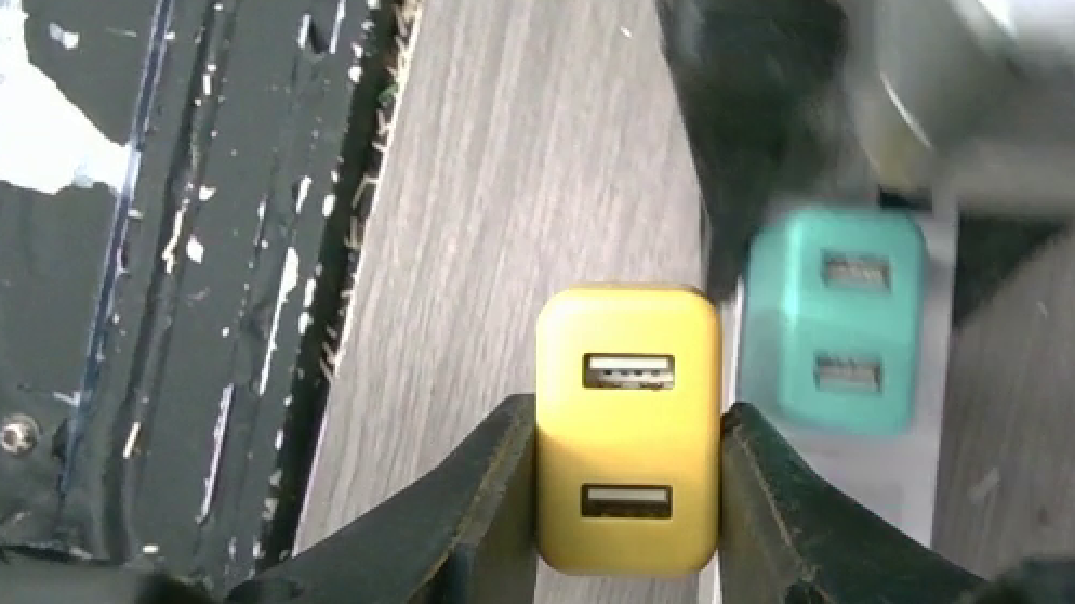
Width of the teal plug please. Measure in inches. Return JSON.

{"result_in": 1.2}

